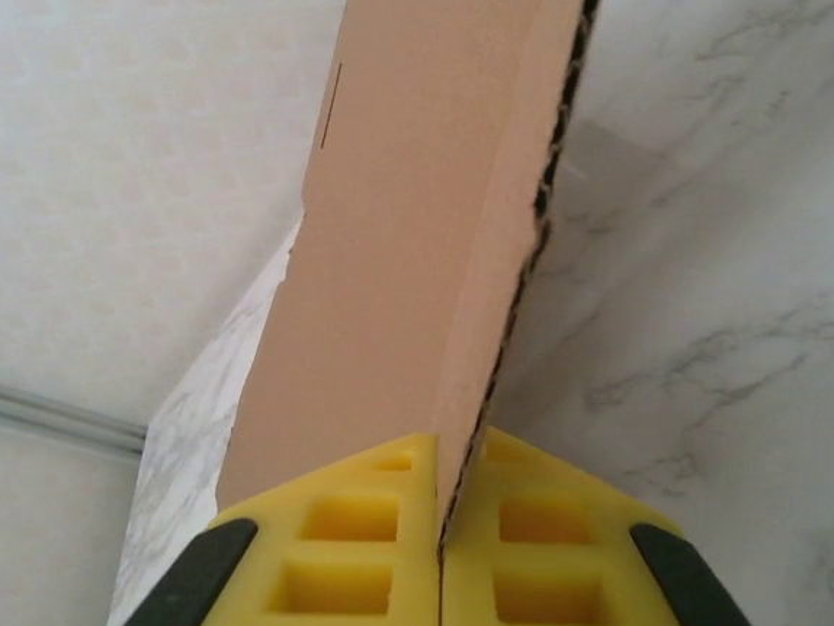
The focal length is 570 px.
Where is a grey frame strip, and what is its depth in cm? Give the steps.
Position in the image: (2, 405)
Edges: (52, 438), (62, 403)
Apparent size = √((62 − 52)² + (438 − 403)²) = 36 px
True size ≈ 4.5 cm
Distance from the camera = focal length × true size / apparent size = 570 × 4.5 / 36 = 71.2 cm
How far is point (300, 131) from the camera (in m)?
0.616
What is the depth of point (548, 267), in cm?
29.7
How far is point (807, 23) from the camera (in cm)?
24.0
